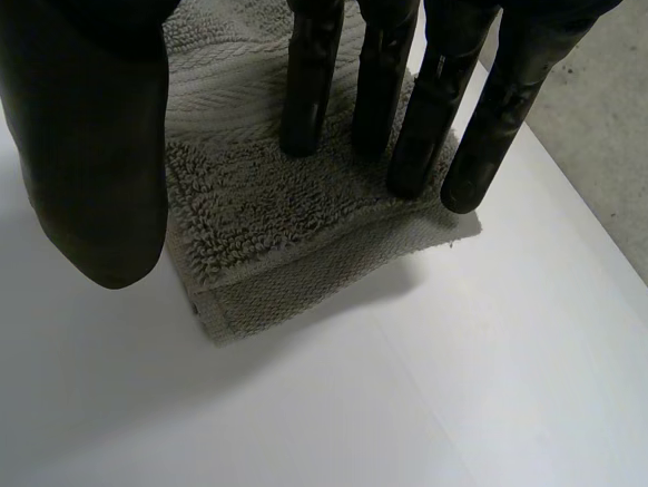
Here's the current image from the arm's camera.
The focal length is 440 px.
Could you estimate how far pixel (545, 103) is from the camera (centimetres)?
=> Estimated at 60.4 cm.
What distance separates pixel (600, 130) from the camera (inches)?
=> Close to 22.6 in.
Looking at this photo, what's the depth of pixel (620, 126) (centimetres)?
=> Looks like 56.1 cm.
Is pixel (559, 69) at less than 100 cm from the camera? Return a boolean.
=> True
